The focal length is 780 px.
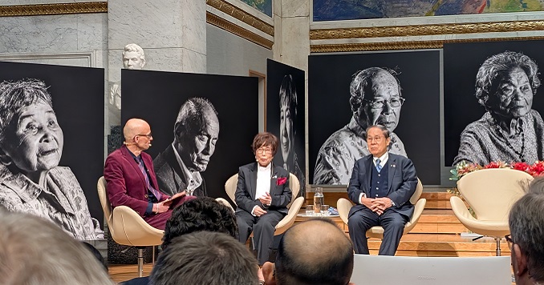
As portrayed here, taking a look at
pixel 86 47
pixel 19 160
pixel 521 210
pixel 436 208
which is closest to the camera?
pixel 521 210

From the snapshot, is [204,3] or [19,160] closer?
[19,160]

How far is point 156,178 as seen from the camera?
7.77 meters

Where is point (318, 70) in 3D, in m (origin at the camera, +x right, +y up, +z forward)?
(0.64, 1.00, 10.74)

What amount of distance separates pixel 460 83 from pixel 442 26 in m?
1.61

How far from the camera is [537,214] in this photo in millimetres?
1969

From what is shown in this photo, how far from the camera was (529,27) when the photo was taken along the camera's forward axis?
1152 cm

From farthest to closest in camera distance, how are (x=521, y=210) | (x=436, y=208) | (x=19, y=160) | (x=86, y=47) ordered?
(x=436, y=208)
(x=86, y=47)
(x=19, y=160)
(x=521, y=210)

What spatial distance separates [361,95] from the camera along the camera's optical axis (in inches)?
425

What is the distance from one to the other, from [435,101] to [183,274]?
9511 millimetres

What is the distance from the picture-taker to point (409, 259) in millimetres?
2455

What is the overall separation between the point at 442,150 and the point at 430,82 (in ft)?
5.28

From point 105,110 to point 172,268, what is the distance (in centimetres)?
740

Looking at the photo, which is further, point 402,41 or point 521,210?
point 402,41

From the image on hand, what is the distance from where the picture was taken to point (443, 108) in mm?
11617

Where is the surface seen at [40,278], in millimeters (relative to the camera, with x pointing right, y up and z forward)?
(-228, -135, 769)

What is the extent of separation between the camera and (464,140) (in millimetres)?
10750

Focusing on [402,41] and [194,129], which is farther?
[402,41]

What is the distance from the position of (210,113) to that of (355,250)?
2.14 meters

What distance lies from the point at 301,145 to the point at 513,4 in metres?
4.14

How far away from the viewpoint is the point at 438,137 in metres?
10.5

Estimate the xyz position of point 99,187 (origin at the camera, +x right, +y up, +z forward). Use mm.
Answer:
(-1469, -385, 6629)

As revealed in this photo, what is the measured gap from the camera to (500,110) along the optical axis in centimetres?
1052
